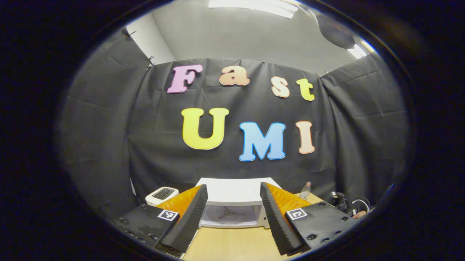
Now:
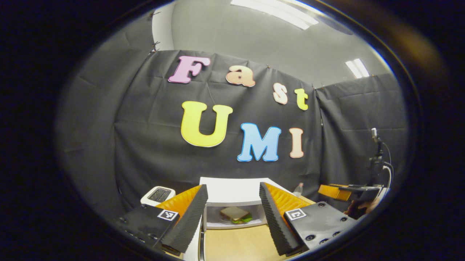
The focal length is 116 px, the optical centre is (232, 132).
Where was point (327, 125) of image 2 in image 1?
[338, 114]
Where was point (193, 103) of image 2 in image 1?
[191, 110]
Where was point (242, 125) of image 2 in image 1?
[241, 125]
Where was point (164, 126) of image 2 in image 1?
[168, 134]
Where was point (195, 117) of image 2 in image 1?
[194, 122]
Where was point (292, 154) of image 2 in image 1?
[301, 150]
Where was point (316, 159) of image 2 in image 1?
[331, 153]
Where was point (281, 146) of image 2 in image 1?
[288, 142]
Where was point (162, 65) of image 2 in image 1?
[160, 78]
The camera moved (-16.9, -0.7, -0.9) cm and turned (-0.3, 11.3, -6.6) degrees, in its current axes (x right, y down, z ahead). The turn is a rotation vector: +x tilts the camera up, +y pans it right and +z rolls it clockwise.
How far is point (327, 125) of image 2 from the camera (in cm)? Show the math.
Same point in image 1: (338, 114)
Lens distortion: too large to triangulate
Estimated depth ≈ 100.0 cm
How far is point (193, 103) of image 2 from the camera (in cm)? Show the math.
Same point in image 1: (191, 110)
Lens distortion: too large to triangulate
Estimated depth ≈ 77.7 cm
